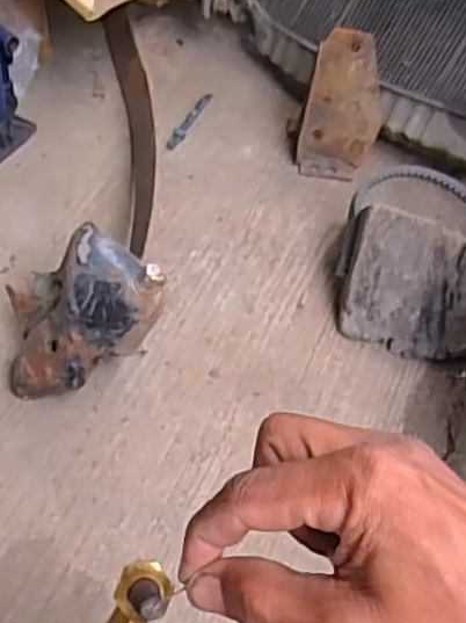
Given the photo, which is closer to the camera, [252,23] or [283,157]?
[283,157]

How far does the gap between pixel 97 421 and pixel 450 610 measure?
61.8 cm

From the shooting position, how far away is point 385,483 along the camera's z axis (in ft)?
0.790

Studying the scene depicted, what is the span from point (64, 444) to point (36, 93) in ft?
2.100

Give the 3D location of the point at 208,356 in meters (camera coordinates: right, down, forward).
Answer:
(-0.030, 0.054, 0.887)

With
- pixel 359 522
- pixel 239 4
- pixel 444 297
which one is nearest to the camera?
pixel 359 522

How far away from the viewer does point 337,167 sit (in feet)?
3.751

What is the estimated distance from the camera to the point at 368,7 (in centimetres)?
117.3

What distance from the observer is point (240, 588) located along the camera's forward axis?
0.255 m

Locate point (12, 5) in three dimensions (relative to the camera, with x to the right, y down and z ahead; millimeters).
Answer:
(-320, -442, 1099)

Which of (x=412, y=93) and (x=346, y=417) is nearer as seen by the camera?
(x=346, y=417)

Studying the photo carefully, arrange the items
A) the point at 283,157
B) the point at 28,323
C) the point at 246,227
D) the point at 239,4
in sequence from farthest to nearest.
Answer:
the point at 239,4 > the point at 283,157 > the point at 246,227 > the point at 28,323

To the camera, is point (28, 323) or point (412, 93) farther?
point (412, 93)

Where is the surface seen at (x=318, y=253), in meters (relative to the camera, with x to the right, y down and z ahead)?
(0.113, -0.077, 1.016)

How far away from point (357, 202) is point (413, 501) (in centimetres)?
79.1

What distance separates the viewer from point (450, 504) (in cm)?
24.1

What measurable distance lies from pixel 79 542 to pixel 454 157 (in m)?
0.747

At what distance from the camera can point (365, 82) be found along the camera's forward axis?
109.2 cm

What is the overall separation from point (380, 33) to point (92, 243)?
64.4 cm

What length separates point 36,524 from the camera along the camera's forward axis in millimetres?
722

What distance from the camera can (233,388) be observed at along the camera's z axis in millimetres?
862

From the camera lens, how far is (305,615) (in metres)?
0.239

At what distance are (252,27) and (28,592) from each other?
0.990 meters
